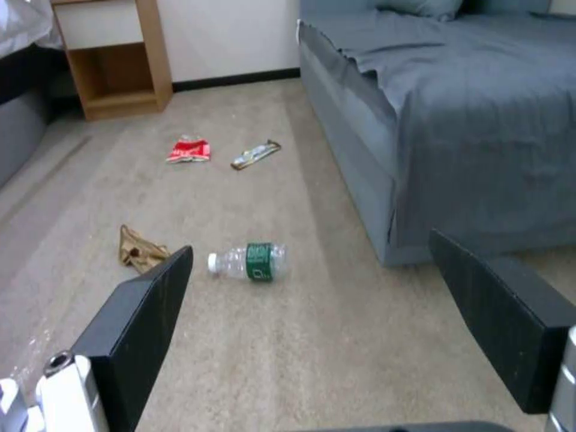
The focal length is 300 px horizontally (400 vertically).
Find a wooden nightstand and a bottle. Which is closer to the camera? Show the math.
Wooden nightstand: at (113, 38), depth ≈ 143.7 cm
Bottle: at (258, 261), depth ≈ 63.2 cm
Comparison: 63.2 < 143.7
Closer to the camera: bottle
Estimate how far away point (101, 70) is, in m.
1.74
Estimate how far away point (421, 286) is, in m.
0.62
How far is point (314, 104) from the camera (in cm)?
128.6
